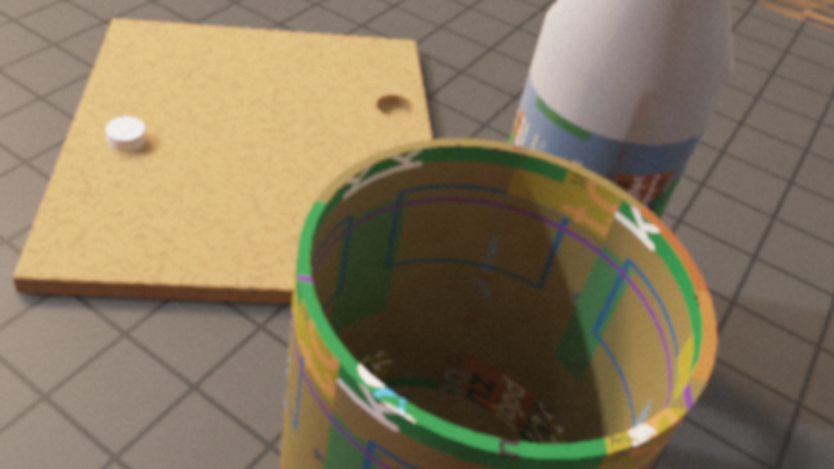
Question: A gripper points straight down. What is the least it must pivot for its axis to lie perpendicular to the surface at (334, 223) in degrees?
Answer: About 90°.

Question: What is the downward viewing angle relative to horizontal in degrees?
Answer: About 44°.

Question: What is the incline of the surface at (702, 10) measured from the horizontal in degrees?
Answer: About 66°.

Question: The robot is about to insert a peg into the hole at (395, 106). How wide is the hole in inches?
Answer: About 0.8 inches.

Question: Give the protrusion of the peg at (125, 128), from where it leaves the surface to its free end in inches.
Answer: About 0.3 inches.

